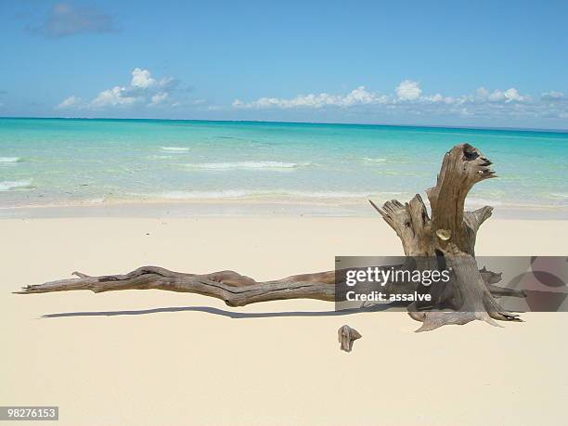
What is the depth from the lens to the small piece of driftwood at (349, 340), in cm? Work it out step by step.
Edge pixels: (355, 329), (340, 349)
Physical size across the line of sight ≈ 18.6 cm
Size in the image = sqrt((355 - 340)^2 + (349 - 329)^2) = 25 px
Focal length ≈ 580 px
Distance = focal length * physical size / size in the image = 580 * 18.6 / 25 = 431.5 cm
